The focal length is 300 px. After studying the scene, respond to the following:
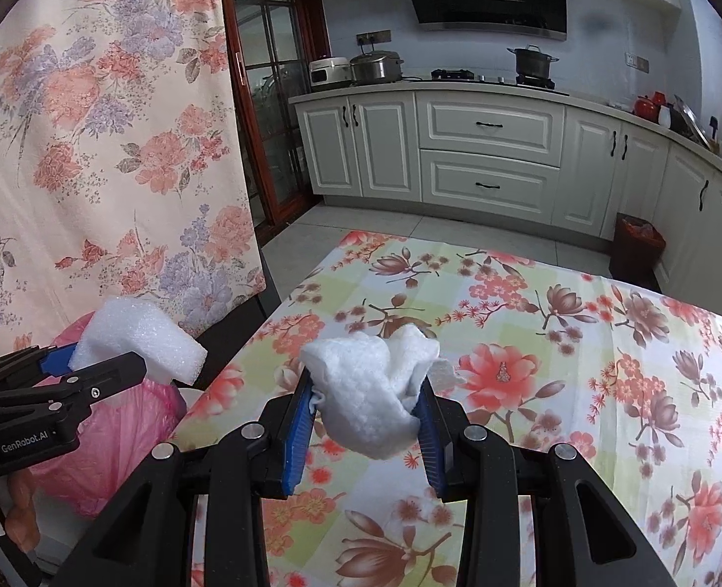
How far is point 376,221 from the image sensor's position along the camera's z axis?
5.751ft

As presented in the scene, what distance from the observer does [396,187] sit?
5.489ft

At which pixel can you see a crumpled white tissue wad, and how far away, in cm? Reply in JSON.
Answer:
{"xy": [371, 389], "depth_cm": 9.8}

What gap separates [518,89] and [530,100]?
0.076 m

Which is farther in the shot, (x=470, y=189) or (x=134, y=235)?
(x=470, y=189)

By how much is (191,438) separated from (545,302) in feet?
1.288

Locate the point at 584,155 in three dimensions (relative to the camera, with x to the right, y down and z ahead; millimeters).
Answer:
(1038, -652, 1031)

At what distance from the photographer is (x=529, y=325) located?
277mm

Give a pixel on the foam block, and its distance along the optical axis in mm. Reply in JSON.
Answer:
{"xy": [139, 340], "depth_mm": 133}

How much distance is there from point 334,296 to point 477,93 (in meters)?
1.338

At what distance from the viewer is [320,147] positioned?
5.614 feet

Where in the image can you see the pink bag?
(109, 449)

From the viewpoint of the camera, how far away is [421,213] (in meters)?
1.719

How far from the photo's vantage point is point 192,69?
38.9 centimetres

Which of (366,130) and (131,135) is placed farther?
(366,130)

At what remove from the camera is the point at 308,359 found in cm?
10.7

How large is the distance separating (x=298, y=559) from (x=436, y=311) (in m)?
0.265

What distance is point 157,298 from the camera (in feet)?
1.509

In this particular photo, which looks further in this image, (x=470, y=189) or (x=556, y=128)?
(x=470, y=189)

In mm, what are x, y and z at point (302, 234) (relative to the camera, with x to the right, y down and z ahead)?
(-351, -353, 1783)
